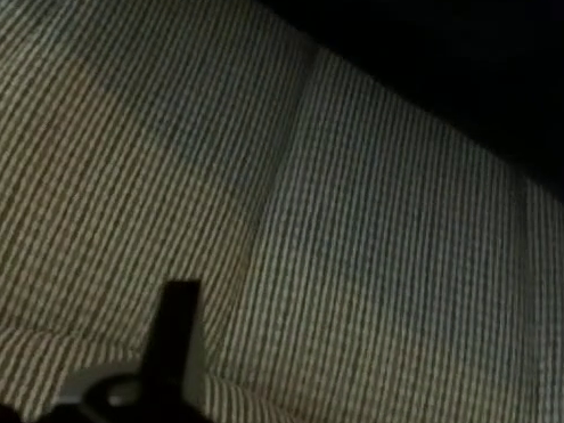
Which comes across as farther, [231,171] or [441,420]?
[231,171]

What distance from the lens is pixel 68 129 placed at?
1.337 ft

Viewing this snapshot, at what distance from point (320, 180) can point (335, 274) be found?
0.195ft

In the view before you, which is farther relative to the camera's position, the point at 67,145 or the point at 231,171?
the point at 231,171

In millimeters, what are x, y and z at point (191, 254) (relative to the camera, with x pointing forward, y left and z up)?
(425, 46, -22)

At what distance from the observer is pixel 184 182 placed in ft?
1.436

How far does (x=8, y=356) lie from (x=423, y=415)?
0.201 m

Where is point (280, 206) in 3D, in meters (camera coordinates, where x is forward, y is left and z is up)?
(0.468, 0.001, 0.003)

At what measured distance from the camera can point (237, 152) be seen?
46.5 centimetres

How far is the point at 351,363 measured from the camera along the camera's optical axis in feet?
1.391

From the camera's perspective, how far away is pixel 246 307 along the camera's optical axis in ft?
1.422

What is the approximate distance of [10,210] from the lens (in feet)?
1.246

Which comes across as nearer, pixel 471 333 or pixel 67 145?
pixel 67 145

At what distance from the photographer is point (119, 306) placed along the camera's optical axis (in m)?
0.399

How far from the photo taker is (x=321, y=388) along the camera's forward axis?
0.414 meters

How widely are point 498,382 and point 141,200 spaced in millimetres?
206

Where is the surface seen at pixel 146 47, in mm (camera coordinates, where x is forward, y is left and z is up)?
(453, 74, 89)

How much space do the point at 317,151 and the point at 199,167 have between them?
0.252 feet

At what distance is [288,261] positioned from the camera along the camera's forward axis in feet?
1.474

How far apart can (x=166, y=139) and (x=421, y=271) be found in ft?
0.515

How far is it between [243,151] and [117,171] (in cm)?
7.9
